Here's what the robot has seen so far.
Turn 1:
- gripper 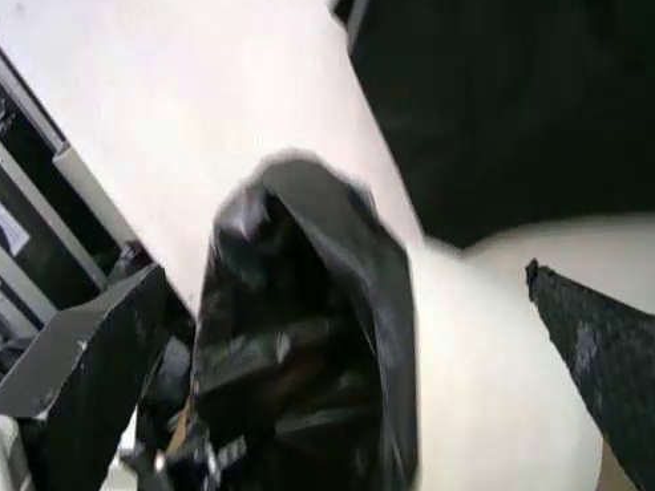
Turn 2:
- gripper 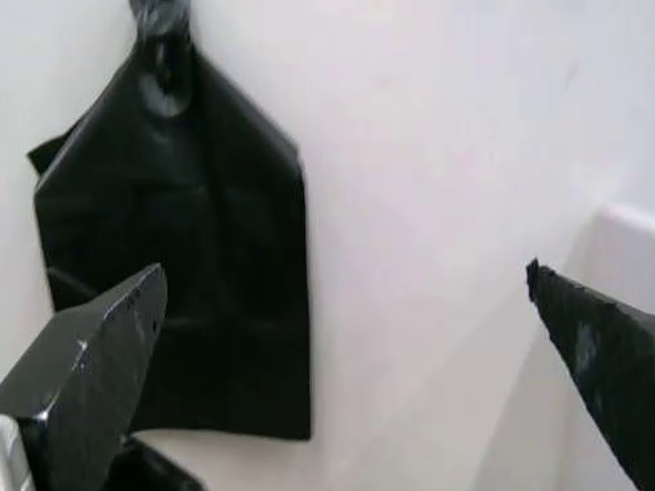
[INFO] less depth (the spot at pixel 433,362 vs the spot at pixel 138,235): The spot at pixel 138,235
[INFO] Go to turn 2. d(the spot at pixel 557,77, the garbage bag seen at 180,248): 448 mm
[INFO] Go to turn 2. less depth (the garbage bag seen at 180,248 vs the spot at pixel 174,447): The garbage bag seen at 180,248
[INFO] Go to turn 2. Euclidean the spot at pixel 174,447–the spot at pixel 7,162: 335 mm
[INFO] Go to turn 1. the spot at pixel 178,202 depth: 766 mm
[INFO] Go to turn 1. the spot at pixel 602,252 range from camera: 516 mm
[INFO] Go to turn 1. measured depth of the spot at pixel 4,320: 1048 mm
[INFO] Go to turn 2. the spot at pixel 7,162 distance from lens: 483 mm
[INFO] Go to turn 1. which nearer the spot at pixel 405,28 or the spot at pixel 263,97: The spot at pixel 405,28
